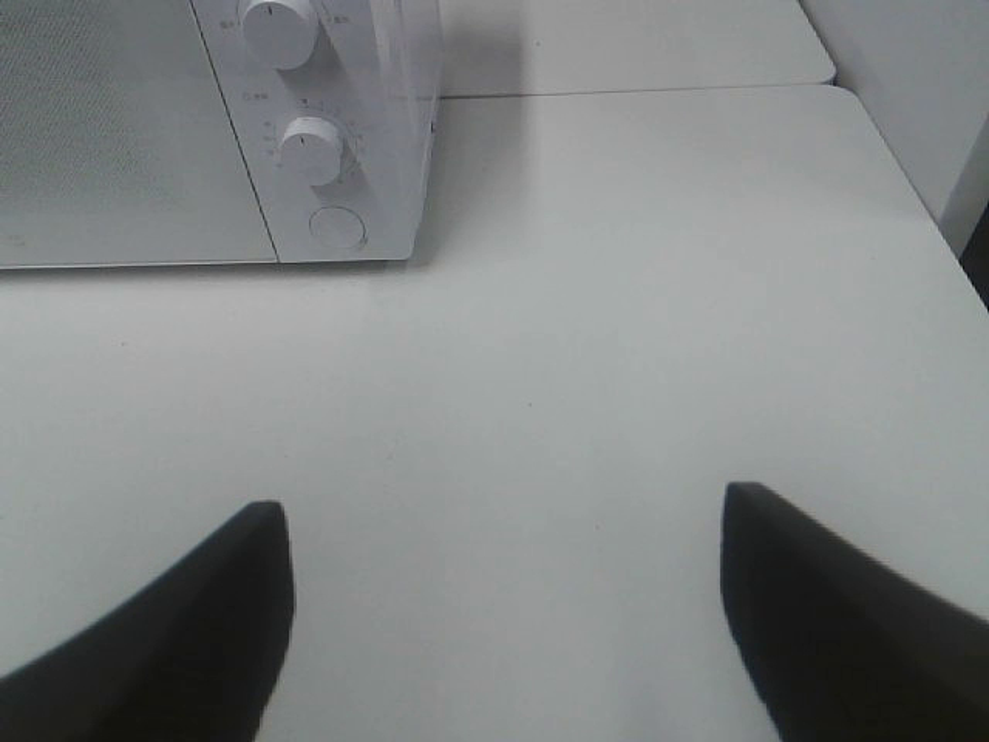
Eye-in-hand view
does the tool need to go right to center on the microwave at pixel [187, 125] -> No
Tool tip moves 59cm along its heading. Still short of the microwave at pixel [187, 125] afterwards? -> No
